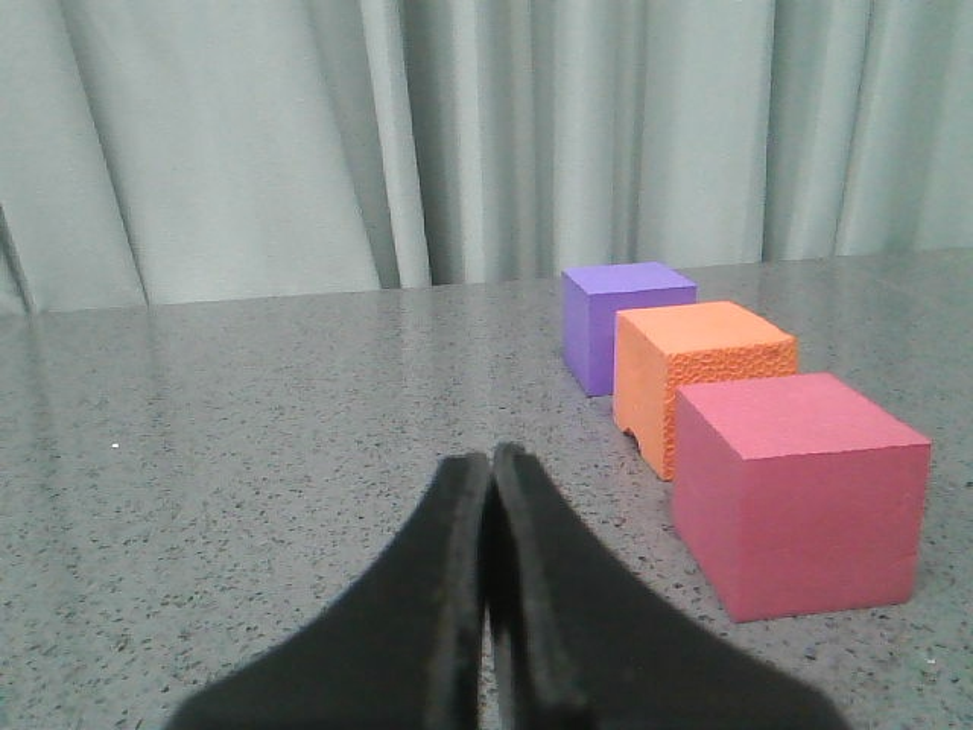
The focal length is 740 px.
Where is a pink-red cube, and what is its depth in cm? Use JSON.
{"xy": [798, 493], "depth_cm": 22.8}
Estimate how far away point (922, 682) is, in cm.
21.4
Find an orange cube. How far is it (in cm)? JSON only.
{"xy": [671, 349], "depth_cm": 31.3}
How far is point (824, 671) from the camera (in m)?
0.22
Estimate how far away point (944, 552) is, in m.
0.27
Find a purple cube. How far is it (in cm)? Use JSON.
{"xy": [596, 289], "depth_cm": 40.8}
